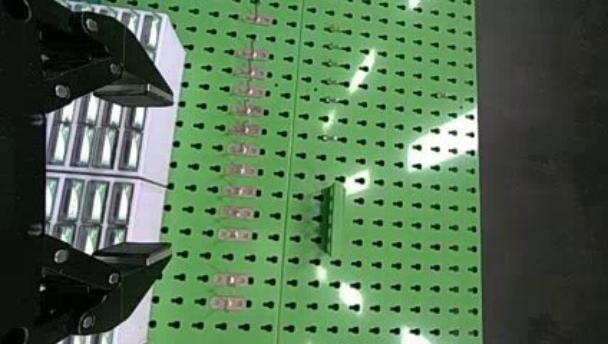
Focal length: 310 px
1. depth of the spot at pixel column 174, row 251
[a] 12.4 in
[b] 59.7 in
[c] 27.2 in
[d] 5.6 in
[c] 27.2 in
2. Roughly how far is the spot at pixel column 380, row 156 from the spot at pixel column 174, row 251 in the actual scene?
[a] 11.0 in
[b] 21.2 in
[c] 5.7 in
[b] 21.2 in
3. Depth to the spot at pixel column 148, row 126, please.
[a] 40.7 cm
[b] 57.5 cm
[b] 57.5 cm
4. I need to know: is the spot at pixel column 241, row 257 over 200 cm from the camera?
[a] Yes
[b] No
[b] No
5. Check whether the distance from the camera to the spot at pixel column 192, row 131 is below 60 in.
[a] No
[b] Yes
[b] Yes
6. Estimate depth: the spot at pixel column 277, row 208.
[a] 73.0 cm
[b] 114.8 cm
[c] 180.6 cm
[a] 73.0 cm
